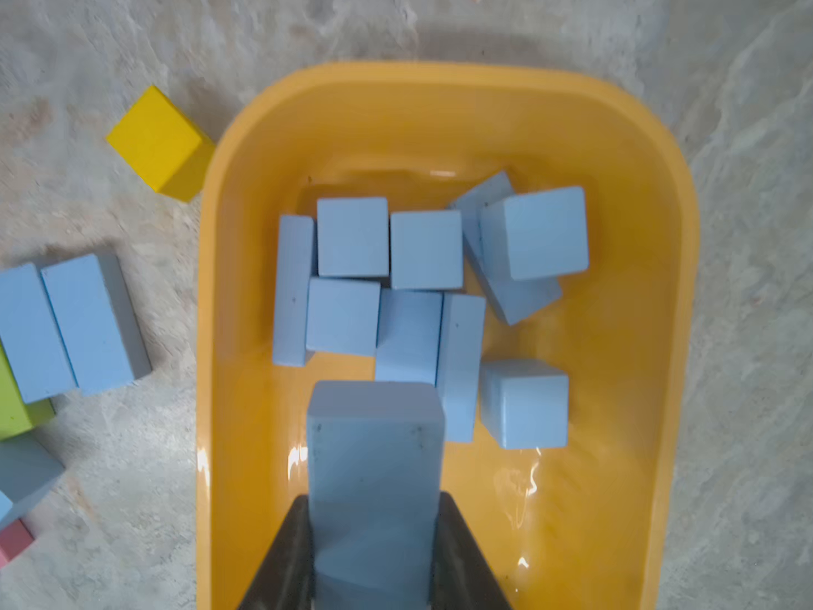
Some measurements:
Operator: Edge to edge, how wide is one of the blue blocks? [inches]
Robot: Approx. 1.2 in.
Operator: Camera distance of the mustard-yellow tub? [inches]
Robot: Approx. 4.9 in.
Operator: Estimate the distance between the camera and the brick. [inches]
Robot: Approx. 2.9 in.
